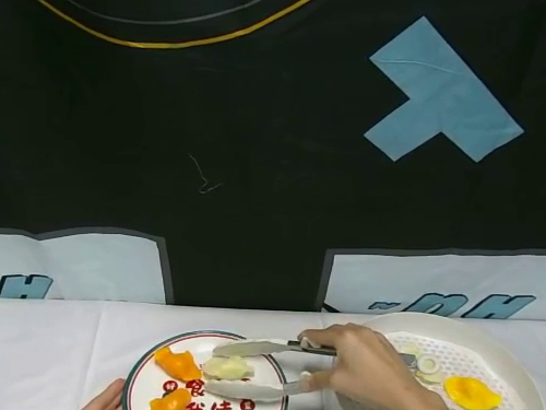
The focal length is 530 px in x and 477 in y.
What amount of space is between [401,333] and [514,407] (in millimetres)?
151

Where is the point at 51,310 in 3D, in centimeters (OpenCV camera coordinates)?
(-28.6, 15.3, 66.9)

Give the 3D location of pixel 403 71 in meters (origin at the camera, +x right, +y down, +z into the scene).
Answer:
(0.110, -0.125, 0.459)

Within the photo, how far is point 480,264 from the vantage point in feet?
2.110

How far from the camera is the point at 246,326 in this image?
0.664 metres

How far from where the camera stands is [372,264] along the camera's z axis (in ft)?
2.081

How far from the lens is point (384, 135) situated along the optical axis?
503 millimetres

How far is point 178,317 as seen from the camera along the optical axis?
68.0 cm

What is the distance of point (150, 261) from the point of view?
637mm

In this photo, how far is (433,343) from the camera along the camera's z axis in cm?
65.9

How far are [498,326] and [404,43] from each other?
45.5 centimetres

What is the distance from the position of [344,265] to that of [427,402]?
215mm

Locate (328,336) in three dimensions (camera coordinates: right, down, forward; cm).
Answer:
(5.7, 15.2, 54.4)

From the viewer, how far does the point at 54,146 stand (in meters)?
0.504

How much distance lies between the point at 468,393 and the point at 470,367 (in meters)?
0.052

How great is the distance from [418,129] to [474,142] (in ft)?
0.190

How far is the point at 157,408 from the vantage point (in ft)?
1.788

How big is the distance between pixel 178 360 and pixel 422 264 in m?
0.312
